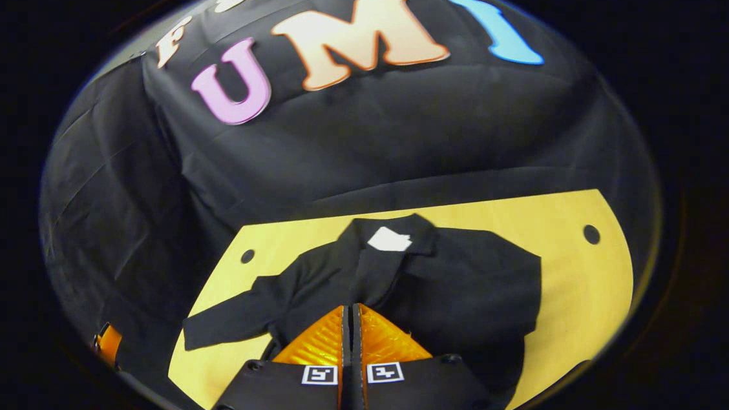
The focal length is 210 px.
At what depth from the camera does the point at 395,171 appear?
59.3 centimetres

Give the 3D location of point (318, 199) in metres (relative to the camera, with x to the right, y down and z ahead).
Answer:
(-0.155, -0.023, 0.713)

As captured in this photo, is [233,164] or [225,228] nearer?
[233,164]

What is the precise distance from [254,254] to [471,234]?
0.527 meters

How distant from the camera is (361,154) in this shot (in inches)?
22.68

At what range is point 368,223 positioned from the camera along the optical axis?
0.470m

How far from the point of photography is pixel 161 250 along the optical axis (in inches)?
20.79

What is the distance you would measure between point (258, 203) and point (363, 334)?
0.803m

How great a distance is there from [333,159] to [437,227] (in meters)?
0.369

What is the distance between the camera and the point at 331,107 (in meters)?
0.493

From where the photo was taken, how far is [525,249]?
0.278 m

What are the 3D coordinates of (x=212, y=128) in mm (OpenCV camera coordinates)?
(-486, -316, 533)

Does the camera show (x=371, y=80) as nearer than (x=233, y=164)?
Yes

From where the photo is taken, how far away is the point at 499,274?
259 mm

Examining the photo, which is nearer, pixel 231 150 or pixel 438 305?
pixel 438 305

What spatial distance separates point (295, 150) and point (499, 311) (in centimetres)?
64.5

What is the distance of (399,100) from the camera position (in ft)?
1.492

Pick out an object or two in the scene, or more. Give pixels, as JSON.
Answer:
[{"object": "yellow tabletop", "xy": [580, 290]}]
